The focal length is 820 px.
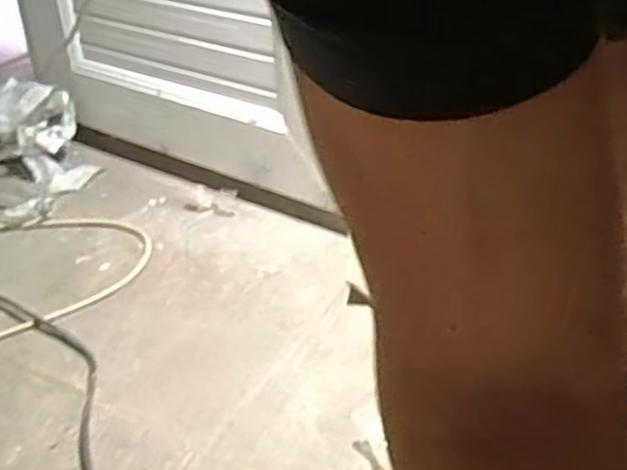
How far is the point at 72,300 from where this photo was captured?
1.006m

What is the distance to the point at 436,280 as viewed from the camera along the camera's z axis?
0.254m

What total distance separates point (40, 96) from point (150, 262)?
43.8cm

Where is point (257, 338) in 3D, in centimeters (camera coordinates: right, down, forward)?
(-6.3, 11.6, 91.7)

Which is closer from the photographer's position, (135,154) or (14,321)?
(14,321)

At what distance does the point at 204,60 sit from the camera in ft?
3.804

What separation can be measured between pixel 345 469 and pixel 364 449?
26mm

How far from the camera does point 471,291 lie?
25.0cm

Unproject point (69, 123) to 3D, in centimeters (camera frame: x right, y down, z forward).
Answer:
(-40.0, -18.3, 133.4)

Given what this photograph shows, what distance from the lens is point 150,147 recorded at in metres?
1.267

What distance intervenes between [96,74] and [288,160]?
383 millimetres

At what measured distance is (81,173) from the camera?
129.4 cm

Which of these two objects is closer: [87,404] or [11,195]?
[87,404]

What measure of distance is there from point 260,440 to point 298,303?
212 millimetres

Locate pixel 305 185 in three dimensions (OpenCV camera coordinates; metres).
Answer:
(-0.010, -0.067, 1.092)

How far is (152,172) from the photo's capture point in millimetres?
1270

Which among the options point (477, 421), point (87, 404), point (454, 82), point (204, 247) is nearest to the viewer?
point (477, 421)

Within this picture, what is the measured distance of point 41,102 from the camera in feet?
4.349

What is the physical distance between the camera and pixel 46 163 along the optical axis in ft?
4.185

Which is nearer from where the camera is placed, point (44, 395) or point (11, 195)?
point (44, 395)

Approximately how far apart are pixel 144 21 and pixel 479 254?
1.010 m

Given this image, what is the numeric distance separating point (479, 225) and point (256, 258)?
82.2 centimetres

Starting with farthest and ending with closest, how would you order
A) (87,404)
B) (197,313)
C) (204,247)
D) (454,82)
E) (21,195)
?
1. (21,195)
2. (204,247)
3. (197,313)
4. (87,404)
5. (454,82)
